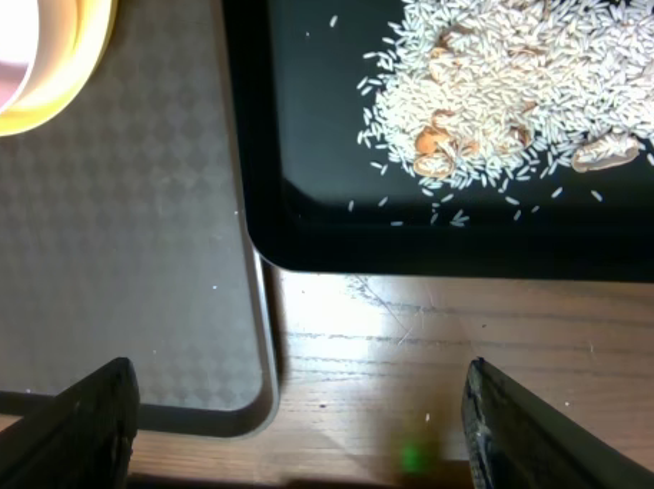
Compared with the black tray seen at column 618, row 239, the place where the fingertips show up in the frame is lower.
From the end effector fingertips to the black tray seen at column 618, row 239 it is 8 in.
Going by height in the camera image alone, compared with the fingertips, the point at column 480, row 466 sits lower.
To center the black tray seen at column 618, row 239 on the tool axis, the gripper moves 6 in right and 1 in down.
